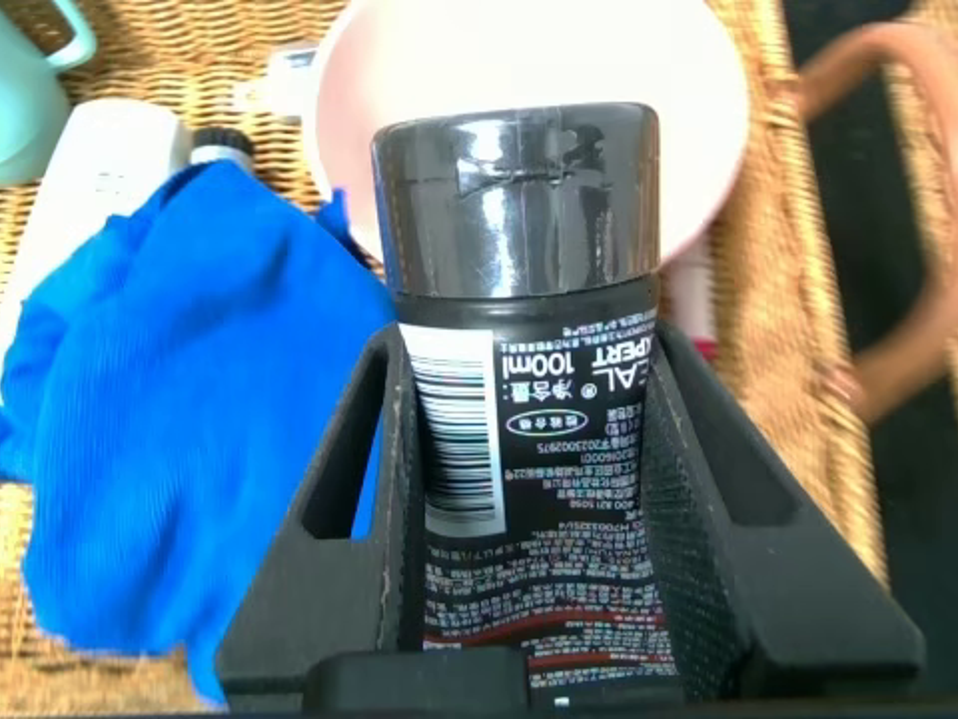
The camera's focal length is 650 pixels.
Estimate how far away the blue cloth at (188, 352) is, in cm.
18.6
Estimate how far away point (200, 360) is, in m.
0.180
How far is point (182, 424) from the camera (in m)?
0.175
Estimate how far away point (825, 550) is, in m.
0.074
